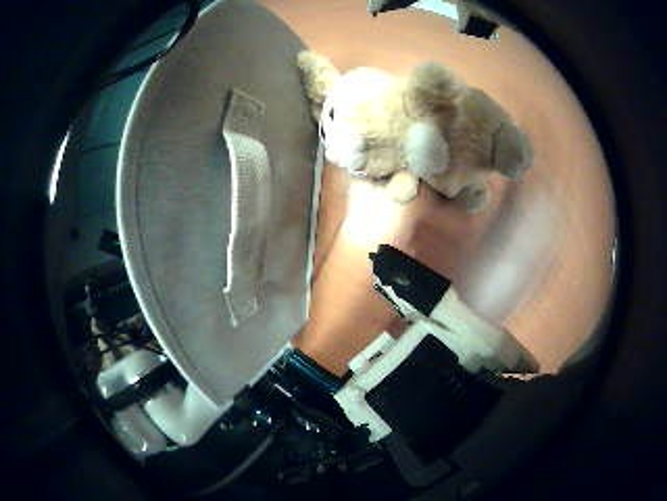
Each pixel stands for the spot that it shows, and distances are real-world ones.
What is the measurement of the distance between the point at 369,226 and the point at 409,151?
82mm

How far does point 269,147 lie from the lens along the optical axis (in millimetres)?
92

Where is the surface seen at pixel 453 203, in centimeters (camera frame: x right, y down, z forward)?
(10.9, -3.7, 11.4)

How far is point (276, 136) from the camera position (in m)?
0.093

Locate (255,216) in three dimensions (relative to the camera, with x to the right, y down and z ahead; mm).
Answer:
(-40, -15, 77)

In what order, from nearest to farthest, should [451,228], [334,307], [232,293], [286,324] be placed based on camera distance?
[232,293] < [451,228] < [286,324] < [334,307]

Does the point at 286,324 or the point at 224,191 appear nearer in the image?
the point at 224,191

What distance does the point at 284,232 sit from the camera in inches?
5.18

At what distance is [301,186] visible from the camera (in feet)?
0.454

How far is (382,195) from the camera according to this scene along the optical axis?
0.140 m

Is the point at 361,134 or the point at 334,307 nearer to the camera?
the point at 361,134

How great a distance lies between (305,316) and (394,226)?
16.3 cm

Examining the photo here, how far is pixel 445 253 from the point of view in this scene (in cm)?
12.6

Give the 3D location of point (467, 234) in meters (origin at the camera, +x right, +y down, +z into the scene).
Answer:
(0.125, -0.010, 0.114)

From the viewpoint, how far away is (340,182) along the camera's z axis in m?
0.153

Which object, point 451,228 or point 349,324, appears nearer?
point 451,228

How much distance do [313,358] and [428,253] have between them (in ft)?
0.807

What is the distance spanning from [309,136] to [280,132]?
4.3cm

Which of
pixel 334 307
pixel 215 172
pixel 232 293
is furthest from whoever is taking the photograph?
pixel 334 307

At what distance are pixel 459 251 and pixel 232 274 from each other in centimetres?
17.9

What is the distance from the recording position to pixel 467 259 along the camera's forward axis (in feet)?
0.384

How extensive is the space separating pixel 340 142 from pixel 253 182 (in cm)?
5.7

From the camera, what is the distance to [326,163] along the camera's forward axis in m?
0.154
